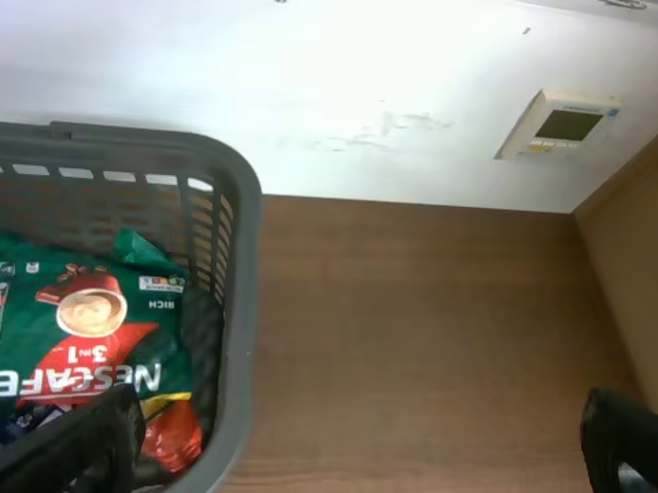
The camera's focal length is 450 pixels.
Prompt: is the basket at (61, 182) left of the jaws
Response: Yep

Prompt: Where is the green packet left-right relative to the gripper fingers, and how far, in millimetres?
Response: Left by 264 millimetres

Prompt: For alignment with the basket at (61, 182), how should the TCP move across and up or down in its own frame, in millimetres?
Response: Left by 282 millimetres, down by 46 millimetres

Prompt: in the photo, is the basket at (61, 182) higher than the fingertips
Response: Yep

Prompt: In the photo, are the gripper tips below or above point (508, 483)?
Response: Above

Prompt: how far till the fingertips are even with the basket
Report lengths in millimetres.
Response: 321 millimetres

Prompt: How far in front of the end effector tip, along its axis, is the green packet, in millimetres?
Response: 258 millimetres

